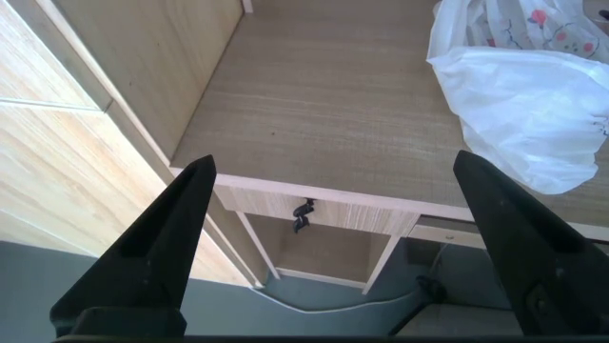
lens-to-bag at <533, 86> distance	10.8 in
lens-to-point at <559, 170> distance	11.2 in
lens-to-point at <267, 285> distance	36.7 in
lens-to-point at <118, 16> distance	10.3 in
